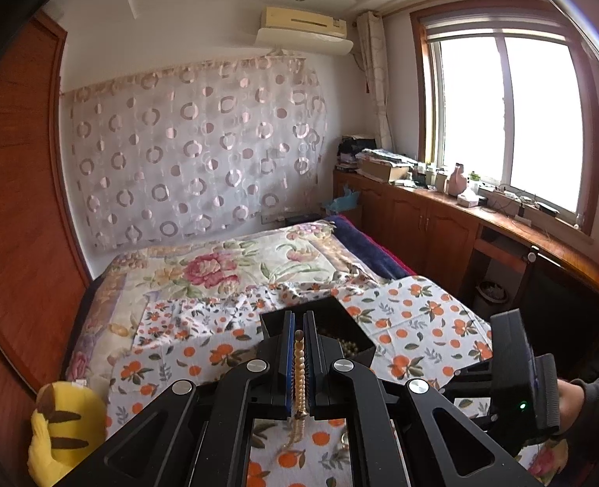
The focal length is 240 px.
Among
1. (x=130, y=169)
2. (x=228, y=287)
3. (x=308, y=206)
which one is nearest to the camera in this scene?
(x=228, y=287)

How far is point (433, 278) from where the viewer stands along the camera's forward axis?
56.53 inches

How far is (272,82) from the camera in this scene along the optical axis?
1.708 m

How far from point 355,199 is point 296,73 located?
126.7 centimetres

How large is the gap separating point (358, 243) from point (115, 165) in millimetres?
1901

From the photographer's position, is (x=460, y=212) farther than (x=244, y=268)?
Yes

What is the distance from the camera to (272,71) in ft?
5.468

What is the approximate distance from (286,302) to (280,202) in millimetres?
1436

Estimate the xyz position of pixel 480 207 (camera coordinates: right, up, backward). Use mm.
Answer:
(1161, 251, -1215)

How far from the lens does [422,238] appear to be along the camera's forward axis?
1.474 m

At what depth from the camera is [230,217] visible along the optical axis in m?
2.049

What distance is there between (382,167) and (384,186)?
0.143m

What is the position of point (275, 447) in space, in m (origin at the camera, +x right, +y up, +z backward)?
(-0.029, -0.236, -0.205)

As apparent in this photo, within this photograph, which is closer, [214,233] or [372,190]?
[372,190]

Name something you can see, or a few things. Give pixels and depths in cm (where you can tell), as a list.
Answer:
- orange-print cloth (416, 325): 38.1 cm
- pearl necklace (298, 368)

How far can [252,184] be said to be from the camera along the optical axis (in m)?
2.020

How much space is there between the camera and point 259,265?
110.9 cm

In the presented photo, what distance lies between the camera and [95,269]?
1.598 metres
